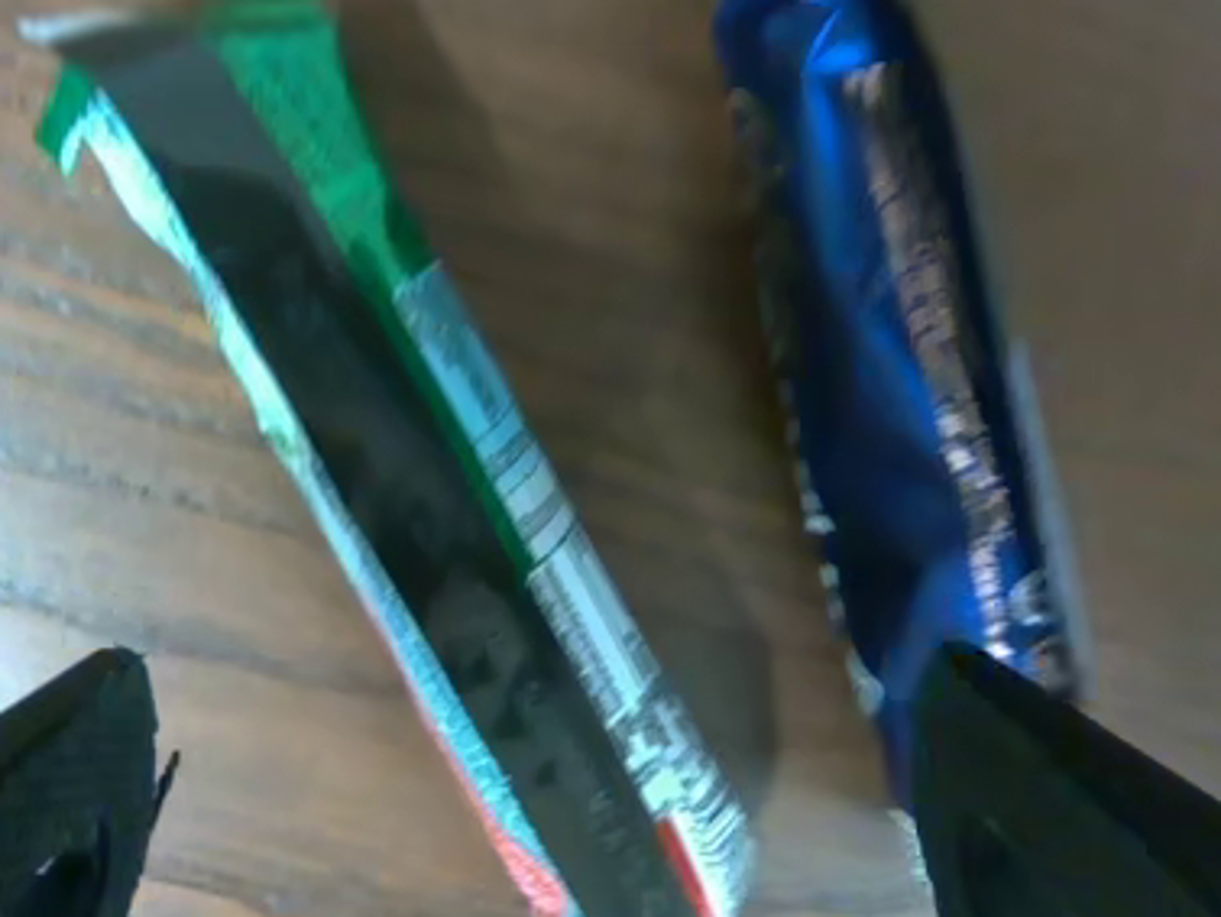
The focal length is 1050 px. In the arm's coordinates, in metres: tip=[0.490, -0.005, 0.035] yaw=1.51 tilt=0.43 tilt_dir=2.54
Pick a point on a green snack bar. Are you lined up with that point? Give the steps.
Green snack bar: at (383, 448)
Spot straight below the gripper: (484, 670)
Error right in the image ≈ -0.010 m
Error up in the image ≈ 0.023 m
Image right, in the arm's axes = (cos(yaw), sin(yaw)) = (cos(1.51), sin(1.51)) = (0.061, 0.998)
Image up, in the arm's axes = (-sin(yaw), cos(yaw)) = (-0.998, 0.061)
Move = error right × image right + error up × image up = -0.010 × (0.061, 0.998) + 0.023 × (-0.998, 0.061) = (-0.024, -0.009) m
Target = tip + move = (0.490, -0.005) + (-0.024, -0.009) = (0.466, -0.014) m
Length of the move = √((-0.024)² + (-0.009)²) = 0.026 m
Lined up (within 0.02 m)? 0.026 ≥ 0.02, so no
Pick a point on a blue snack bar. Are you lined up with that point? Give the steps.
Blue snack bar: at (885, 383)
Spot straight below the gripper: (484, 670)
Error right in the image ≈ 0.048 m
Error up in the image ≈ 0.029 m
Image right, in the arm's axes = (cos(yaw), sin(yaw)) = (cos(1.51), sin(1.51)) = (0.061, 0.998)
Image up, in the arm's axes = (-sin(yaw), cos(yaw)) = (-0.998, 0.061)
Move = error right × image right + error up × image up = 0.048 × (0.061, 0.998) + 0.029 × (-0.998, 0.061) = (-0.026, 0.050) m
Target = tip + move = (0.490, -0.005) + (-0.026, 0.050) = (0.464, 0.045) m
Length of the move = √((-0.026)² + 0.050²) = 0.056 m
Lined up (within 0.02 m)? 0.056 ≥ 0.02, so no
